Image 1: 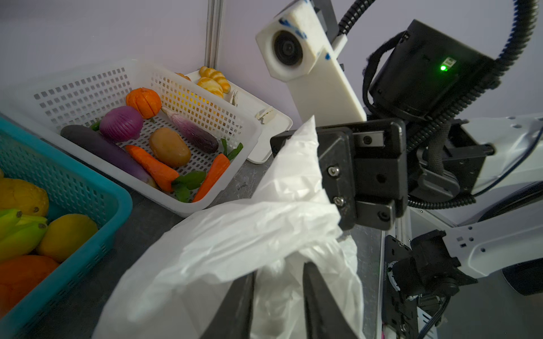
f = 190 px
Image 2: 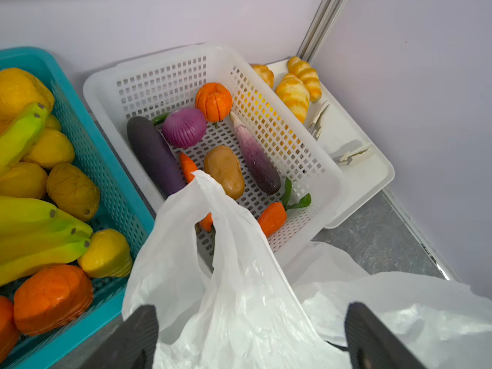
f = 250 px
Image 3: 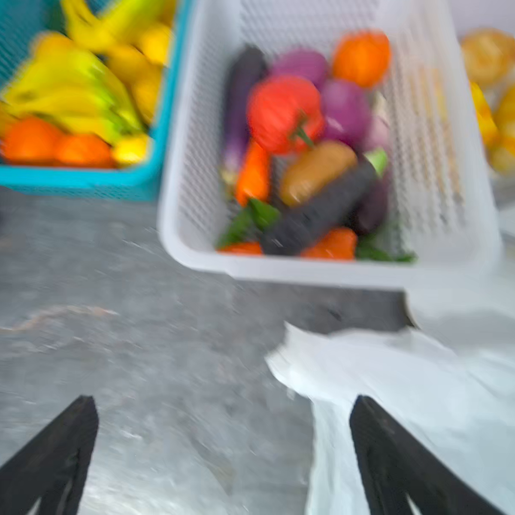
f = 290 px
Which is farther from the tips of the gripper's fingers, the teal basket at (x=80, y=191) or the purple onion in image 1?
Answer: the purple onion
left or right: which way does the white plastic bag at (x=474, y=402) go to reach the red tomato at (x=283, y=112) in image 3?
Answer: left
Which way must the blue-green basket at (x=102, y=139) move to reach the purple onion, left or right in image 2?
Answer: right
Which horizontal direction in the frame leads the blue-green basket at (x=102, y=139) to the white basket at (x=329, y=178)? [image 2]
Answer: right
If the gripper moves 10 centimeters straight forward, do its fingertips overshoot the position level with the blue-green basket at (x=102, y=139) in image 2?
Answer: nope
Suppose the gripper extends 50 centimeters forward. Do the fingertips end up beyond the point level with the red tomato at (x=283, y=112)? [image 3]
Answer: yep
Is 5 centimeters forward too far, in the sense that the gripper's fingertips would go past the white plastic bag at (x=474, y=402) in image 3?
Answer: nope
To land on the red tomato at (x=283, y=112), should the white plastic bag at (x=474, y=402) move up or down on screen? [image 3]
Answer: up
